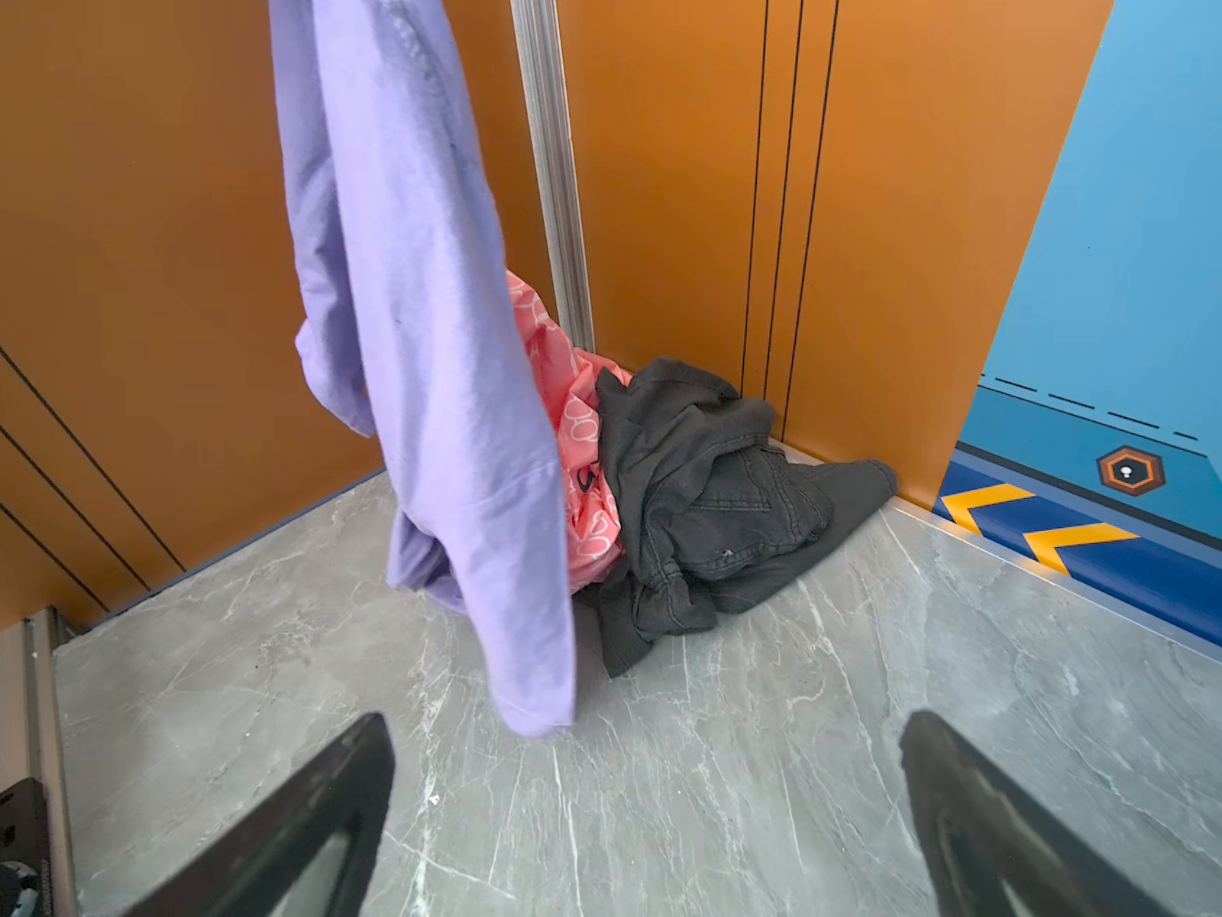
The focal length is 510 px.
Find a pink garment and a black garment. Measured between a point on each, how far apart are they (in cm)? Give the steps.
Pink garment: pixel (574, 393), depth ≈ 44.3 cm
Black garment: pixel (732, 520), depth ≈ 48.3 cm
Offset across the image ≈ 17.9 cm
Depth offset = 48.3 - 44.3 = 4.0 cm
Straight-line distance = sqrt(offset across the image^2 + depth offset^2) = sqrt(17.9^2 + 4.0^2) = 18.3 cm
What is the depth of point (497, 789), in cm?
38.9
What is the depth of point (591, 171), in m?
0.756
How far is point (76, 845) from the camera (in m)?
0.375
